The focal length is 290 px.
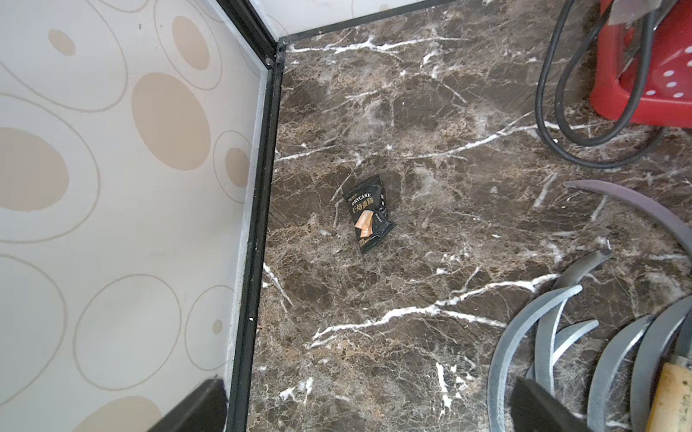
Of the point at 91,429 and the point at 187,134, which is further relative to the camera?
the point at 187,134

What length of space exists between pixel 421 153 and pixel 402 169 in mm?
30

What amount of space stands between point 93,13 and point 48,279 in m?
0.236

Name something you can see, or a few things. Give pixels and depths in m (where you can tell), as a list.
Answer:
- small black snack packet [369,215]: 0.338 m
- looped black cord [586,108]

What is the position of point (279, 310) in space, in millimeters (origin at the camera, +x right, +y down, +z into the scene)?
(-81, 111, 366)

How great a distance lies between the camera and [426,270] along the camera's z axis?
318mm

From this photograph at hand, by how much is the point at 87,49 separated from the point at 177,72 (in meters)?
0.099

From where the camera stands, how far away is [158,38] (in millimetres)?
372

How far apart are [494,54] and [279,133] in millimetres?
310

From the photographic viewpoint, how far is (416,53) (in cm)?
40.7

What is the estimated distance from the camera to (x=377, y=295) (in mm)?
329

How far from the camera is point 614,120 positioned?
28.2 centimetres

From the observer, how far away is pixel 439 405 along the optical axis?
27.6 centimetres

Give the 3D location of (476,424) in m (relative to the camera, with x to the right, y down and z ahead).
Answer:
(0.126, 0.188, 0.260)

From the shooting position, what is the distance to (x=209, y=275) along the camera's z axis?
40.6cm

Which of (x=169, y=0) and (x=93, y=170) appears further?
(x=169, y=0)

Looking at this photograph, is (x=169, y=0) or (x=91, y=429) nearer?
(x=91, y=429)

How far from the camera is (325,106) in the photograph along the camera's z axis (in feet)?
1.430
